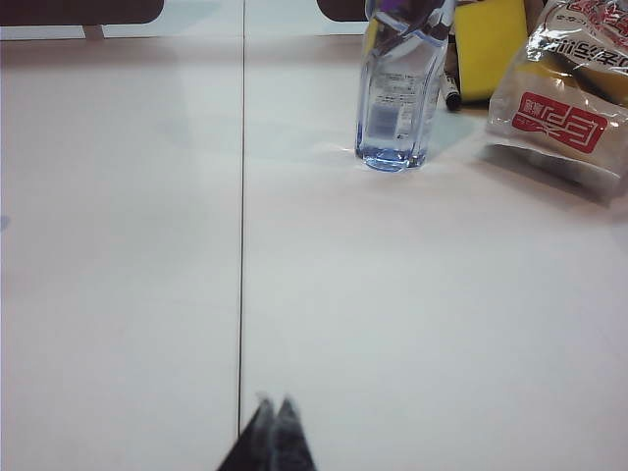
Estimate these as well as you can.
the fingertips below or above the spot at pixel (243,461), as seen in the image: Above.
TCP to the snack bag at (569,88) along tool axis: 267 mm.
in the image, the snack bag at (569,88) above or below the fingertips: Above.
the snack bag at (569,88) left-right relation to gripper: Right.
